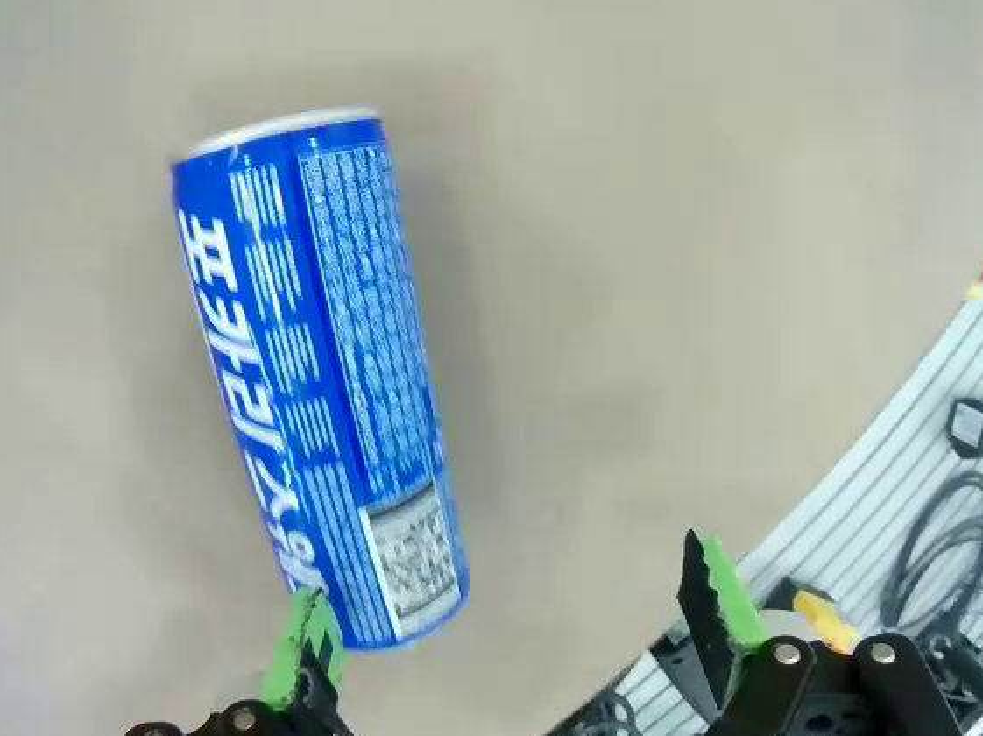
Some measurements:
distance from camera to the blue can?
Answer: The camera sees the blue can at a depth of 13.2 centimetres.
Can I get the width of the blue can?
Answer: The real-world width of the blue can is close to 4.9 centimetres.
